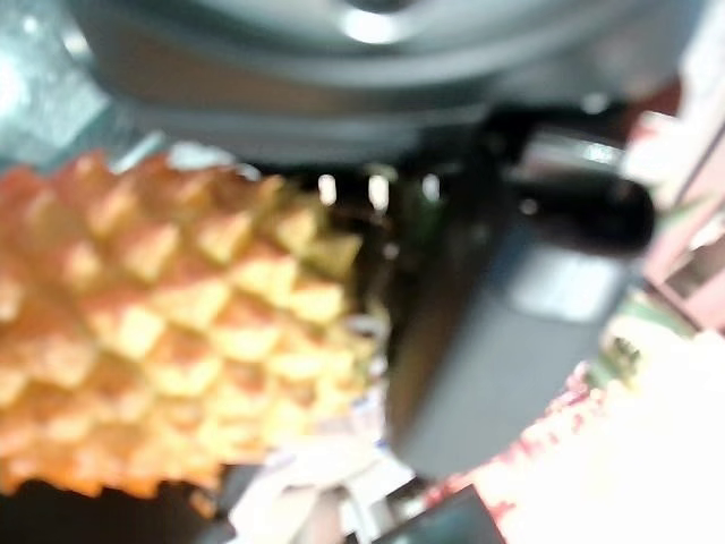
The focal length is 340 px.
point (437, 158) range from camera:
2.9 inches
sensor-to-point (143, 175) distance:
3.9 inches
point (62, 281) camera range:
3.4 inches
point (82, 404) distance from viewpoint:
3.5 inches
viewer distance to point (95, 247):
3.5 inches
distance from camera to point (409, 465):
3.9 inches
